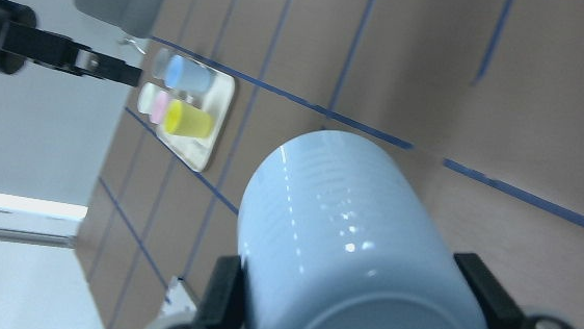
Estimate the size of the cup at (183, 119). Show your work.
Actual size ≈ 9.8 cm
Endpoints: (166, 114), (211, 129)
Apparent size = √((211 − 166)² + (129 − 114)²) = 47 px
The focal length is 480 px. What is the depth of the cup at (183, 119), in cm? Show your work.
Depth = focal length × actual size ÷ apparent size = 480 × 9.8 ÷ 47 = 100.1 cm
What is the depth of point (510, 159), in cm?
53.2
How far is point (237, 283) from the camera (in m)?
0.139
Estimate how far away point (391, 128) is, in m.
0.675
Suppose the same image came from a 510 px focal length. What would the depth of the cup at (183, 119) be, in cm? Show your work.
Depth = focal length × actual size ÷ apparent size = 510 × 9.8 ÷ 47 = 106.3 cm
